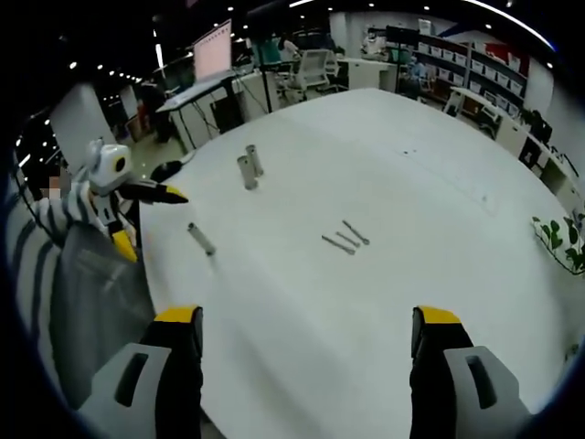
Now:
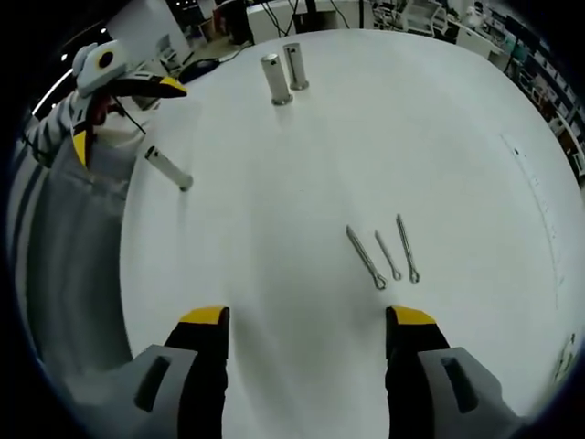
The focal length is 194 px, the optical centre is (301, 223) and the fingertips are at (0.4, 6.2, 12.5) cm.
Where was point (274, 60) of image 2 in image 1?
[246, 160]
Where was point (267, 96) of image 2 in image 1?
[240, 184]
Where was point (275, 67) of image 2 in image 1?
[247, 164]
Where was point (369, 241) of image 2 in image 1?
[335, 237]
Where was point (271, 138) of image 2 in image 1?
[257, 209]
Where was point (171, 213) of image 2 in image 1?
[206, 270]
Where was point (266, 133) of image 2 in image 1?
[252, 207]
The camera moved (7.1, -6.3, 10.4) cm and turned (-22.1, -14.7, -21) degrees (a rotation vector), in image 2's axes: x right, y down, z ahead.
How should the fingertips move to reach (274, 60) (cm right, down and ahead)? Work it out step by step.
Same point in image 1: (246, 160)
Lens distortion: too large to triangulate
Estimated depth: about 14.4 cm
Right of the camera: about -2.7 cm
Down from the camera: about -16.6 cm
From the fingertips = (right, down, depth) - fingertips = (-2.7, -16.6, 14.4) - (0.4, 6.2, 12.5) = (-3.1, -22.8, 1.9) cm
Would closing now pinch that exact spot? no
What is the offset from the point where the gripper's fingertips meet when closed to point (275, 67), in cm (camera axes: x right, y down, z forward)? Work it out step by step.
Same point in image 1: (247, 164)
Lens distortion: too large to triangulate
Estimated depth: about 15.0 cm
Right of the camera: about -2.7 cm
Down from the camera: about -16.1 cm
From the fingertips = (right, down, depth) - fingertips = (-2.7, -16.1, 15.0) - (0.4, 6.2, 12.5) = (-3.1, -22.3, 2.5) cm
Would closing now pinch that exact spot? no
